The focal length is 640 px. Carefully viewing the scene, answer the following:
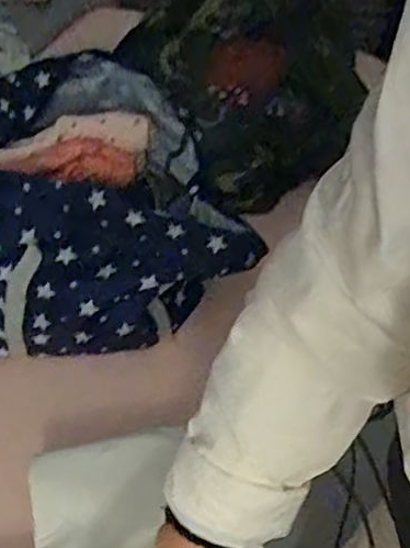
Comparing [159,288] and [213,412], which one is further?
[159,288]

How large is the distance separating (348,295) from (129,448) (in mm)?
442

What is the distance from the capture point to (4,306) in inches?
30.53

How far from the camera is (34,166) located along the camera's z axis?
2.777 ft

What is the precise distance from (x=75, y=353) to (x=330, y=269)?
1.930 feet

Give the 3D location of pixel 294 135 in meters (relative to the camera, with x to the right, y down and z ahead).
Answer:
(0.137, -0.212, 1.094)

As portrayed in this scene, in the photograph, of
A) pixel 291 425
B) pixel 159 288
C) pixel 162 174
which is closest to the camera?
pixel 291 425

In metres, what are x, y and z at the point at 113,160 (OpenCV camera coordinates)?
(-0.123, -0.147, 0.883)

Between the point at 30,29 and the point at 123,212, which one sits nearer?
the point at 123,212

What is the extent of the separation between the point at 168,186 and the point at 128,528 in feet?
1.655

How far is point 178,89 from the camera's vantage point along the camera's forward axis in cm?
104.0

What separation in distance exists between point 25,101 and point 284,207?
0.430 m

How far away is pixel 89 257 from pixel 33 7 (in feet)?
2.380

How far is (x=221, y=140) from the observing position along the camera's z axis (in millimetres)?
1026

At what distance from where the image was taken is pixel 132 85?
991 mm

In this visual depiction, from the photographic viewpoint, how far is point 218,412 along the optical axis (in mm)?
428

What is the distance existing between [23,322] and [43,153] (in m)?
0.223

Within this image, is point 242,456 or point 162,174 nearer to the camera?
point 242,456

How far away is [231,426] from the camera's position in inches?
16.53

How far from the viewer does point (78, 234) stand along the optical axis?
77.4 centimetres

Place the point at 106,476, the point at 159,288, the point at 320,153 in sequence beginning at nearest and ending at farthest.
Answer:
1. the point at 106,476
2. the point at 159,288
3. the point at 320,153

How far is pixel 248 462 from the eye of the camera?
1.399 ft

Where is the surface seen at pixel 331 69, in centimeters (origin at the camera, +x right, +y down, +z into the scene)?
(20.9, -33.7, 120.0)
